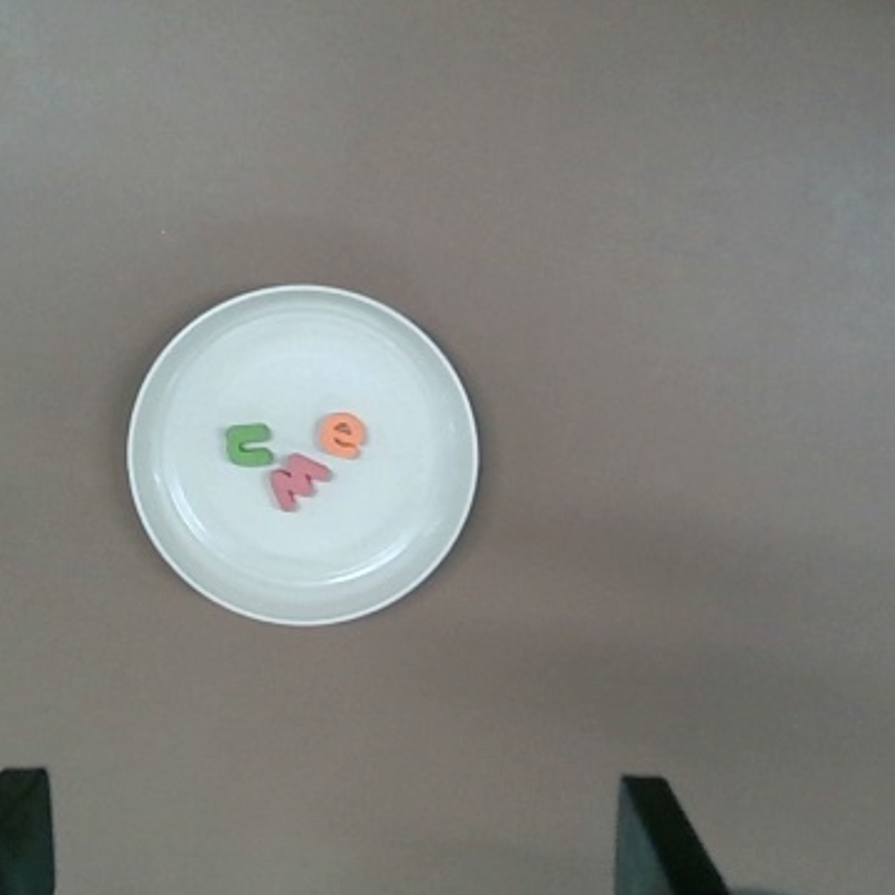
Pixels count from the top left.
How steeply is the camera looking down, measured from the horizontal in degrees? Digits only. 78
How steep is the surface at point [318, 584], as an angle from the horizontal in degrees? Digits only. 20
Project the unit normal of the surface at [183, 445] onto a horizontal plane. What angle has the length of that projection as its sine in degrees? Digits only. 12
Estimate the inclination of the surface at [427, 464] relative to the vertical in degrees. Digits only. 73
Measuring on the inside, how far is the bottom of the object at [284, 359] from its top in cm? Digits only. 1.6
